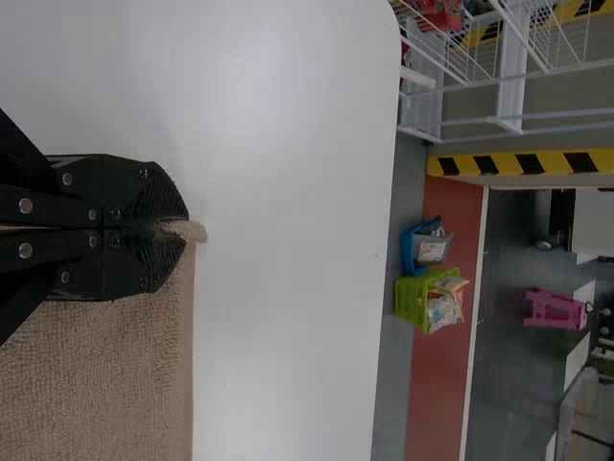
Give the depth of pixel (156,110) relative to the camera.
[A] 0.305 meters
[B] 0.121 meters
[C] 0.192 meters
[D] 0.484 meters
C

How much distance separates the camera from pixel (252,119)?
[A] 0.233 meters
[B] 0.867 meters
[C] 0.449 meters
A

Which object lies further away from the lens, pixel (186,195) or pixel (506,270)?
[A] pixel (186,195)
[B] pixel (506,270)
B

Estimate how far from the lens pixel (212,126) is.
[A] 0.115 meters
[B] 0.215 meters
B

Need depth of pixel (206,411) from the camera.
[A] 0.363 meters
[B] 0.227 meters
B

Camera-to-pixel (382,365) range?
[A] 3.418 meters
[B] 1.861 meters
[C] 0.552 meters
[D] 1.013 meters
B

